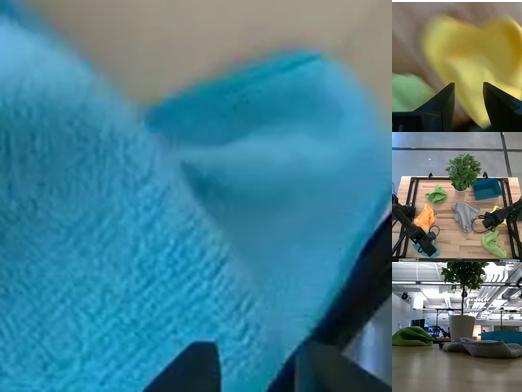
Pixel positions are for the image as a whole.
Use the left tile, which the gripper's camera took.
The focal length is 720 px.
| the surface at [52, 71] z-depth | 0.153 m. |
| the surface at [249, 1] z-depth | 0.178 m. |
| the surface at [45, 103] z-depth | 0.152 m. |
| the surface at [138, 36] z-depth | 0.172 m. |
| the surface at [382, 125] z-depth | 0.196 m. |
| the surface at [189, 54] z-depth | 0.178 m. |
